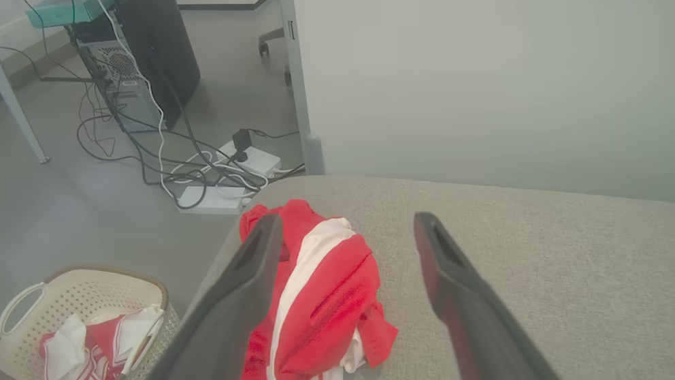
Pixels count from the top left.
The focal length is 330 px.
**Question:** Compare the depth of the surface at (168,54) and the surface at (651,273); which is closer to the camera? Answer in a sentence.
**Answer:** Weighing the surface at (168,54) against the surface at (651,273) for camera distance, the nearer is the surface at (651,273).

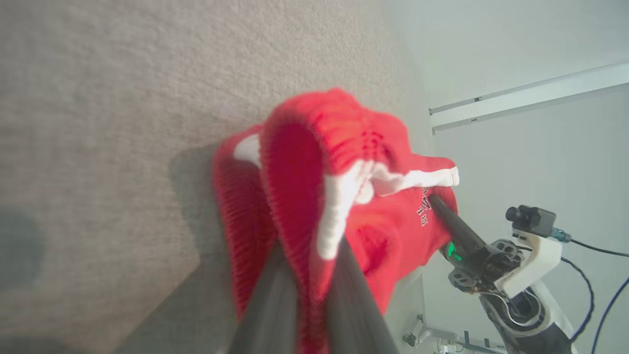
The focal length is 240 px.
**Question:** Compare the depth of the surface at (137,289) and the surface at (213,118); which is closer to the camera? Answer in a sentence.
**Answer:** Weighing the surface at (137,289) against the surface at (213,118) for camera distance, the nearer is the surface at (137,289).

